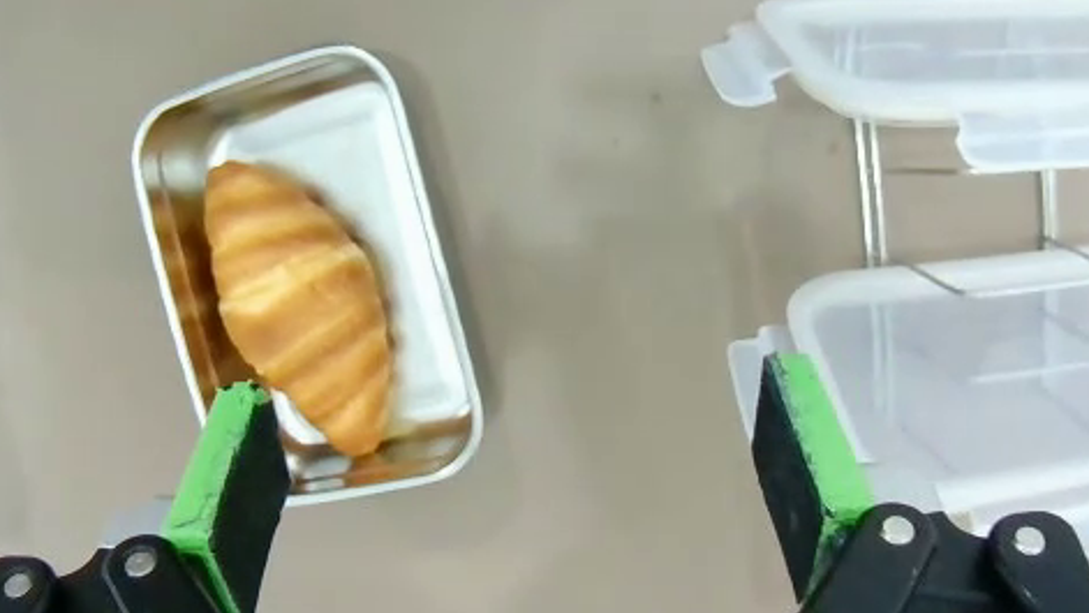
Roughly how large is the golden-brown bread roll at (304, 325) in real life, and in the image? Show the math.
Actual span ≈ 12.1 cm
Opposite edges: (277, 172), (324, 434)
Apparent span = √((324 - 277)² + (434 - 172)²) = 266 px
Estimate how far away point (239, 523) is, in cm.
10.8
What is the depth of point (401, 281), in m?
0.386
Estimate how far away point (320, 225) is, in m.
0.366
